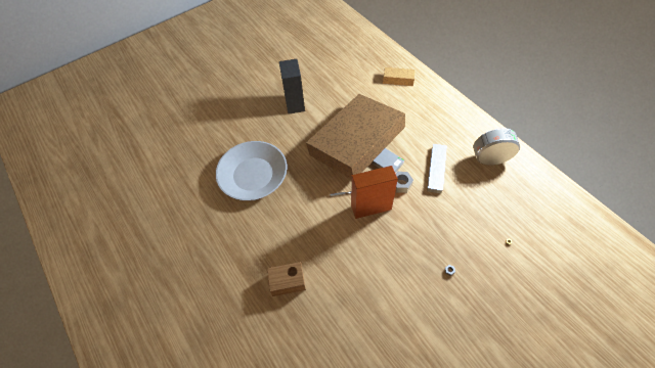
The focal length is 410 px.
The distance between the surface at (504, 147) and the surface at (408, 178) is 19.3 cm.
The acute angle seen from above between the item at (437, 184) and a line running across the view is 77 degrees.
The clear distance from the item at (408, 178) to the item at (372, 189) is 2.2 cm.
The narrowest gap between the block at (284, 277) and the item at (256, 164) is 15.0 cm.
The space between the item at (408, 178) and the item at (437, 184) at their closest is 3.1 cm.
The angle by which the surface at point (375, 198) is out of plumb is 0 degrees.
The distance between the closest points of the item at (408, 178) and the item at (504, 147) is 13.7 cm.
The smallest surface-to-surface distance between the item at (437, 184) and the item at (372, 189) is 8.3 cm.
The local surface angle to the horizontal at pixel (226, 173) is 31 degrees.
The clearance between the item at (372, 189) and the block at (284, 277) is 14.1 cm.
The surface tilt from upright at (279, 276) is 90 degrees.
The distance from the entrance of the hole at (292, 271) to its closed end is 1.4 cm.
